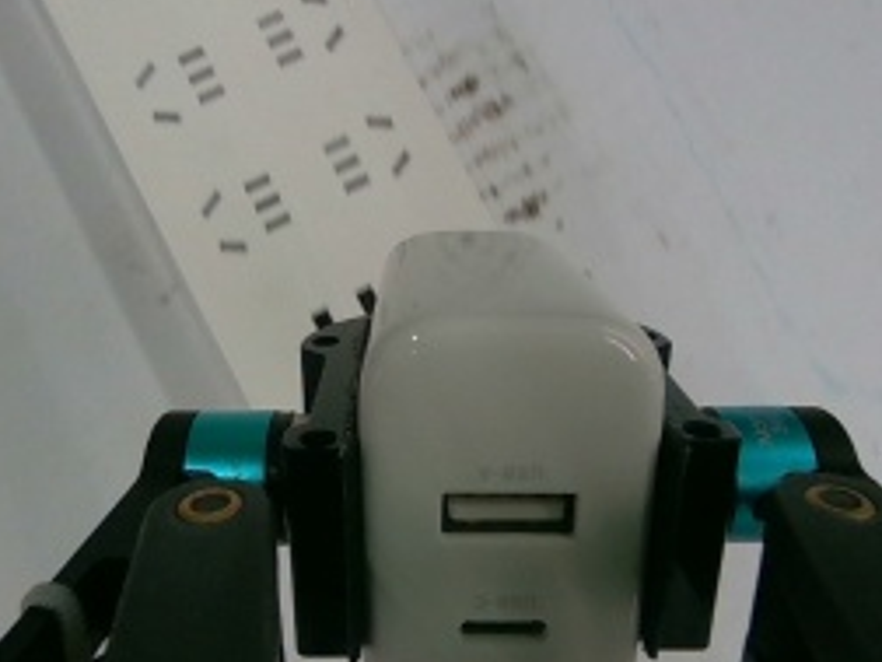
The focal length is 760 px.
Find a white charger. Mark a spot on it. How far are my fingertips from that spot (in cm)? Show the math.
Where the fingertips would meet: pixel (458, 379), depth ≈ 11.2 cm
White charger: pixel (516, 390), depth ≈ 7.4 cm
Ahead = object depth - fingertip depth = 7.4 - 11.2 = -3.8 cm
Right of the fingertips ≈ 0.3 cm
Down from the fingertips ≈ -0.1 cm
Total distance = √(ahead² + right² + down²) = √((-3.8)² + 0.3² + (-0.1)²) = 3.8 cm
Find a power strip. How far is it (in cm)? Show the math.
Location: (215, 19)
Opposite edges: (126, 171), (389, 32)
Apparent span = √((389 - 126)² + (171 - 32)²) = 297 px
Actual span ≈ 8.5 cm
Distance from the camera = focal length × actual span / apparent span = 760 × 8.5 / 297 = 21.8 cm
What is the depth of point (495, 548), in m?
0.079
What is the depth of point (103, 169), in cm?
24.0
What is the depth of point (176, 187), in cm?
21.3
